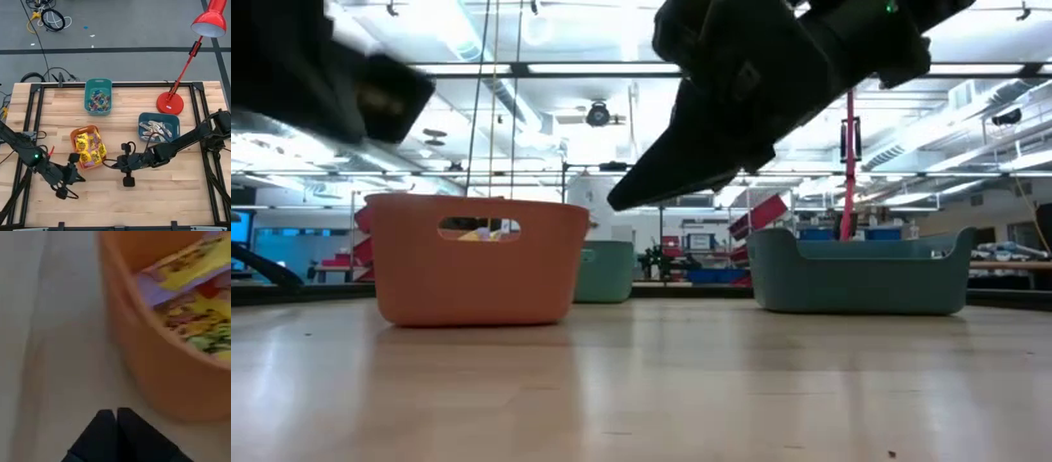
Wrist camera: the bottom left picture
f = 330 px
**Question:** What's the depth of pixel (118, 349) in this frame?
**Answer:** 0.220 metres.

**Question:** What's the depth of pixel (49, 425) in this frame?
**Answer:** 0.183 metres.

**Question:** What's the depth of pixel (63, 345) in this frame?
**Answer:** 0.219 metres.

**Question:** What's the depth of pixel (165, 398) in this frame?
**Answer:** 0.175 metres.

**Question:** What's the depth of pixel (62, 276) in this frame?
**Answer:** 0.260 metres.

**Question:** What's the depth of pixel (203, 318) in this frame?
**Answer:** 0.219 metres.

